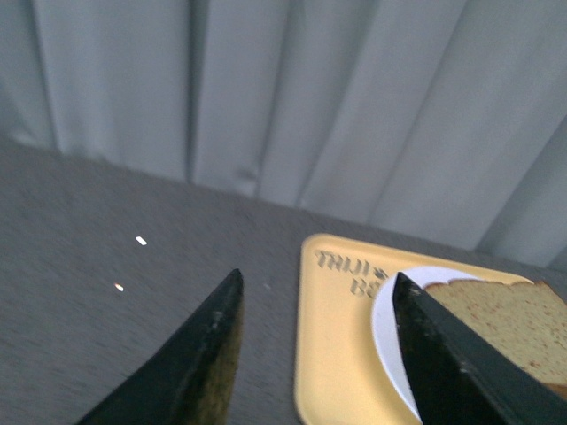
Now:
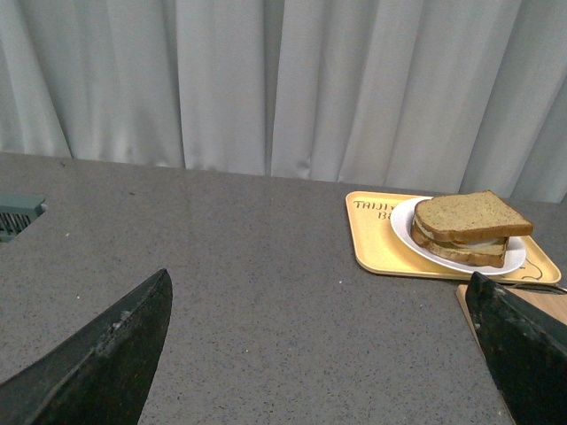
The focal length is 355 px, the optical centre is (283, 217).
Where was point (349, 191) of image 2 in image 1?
[312, 231]
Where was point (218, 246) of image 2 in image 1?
[25, 337]
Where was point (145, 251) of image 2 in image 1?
out of view
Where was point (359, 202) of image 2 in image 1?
[324, 254]
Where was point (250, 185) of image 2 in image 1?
[153, 197]
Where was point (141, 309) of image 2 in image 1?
on the gripper
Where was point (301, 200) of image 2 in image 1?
[230, 238]
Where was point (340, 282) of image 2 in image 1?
out of view
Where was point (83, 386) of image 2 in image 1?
on the gripper
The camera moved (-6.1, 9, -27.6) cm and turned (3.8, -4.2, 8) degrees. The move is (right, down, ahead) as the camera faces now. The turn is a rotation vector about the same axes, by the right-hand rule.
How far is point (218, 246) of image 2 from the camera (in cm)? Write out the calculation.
Same point in image 1: (25, 337)
Lens distortion: small
With the camera's turn undone = (25, 337) rotated by (-3.8, 4.2, -8) degrees = (76, 390)
Disparity in y = 390 - 246 = 144 px
Pixels from centre = 390 - 217 = 173 px
Depth = (focal length * move down - pixels from centre * move ahead) / disparity = (355 * 9 - 173 * (-27.6)) / 144 = (3195 - (-4774.8)) / 144 = 7969.8 / 144 = 55.3 cm
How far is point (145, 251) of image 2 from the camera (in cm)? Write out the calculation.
Same point in image 1: out of view, so can't triangulate
Depth by eye ~ 53.1 cm
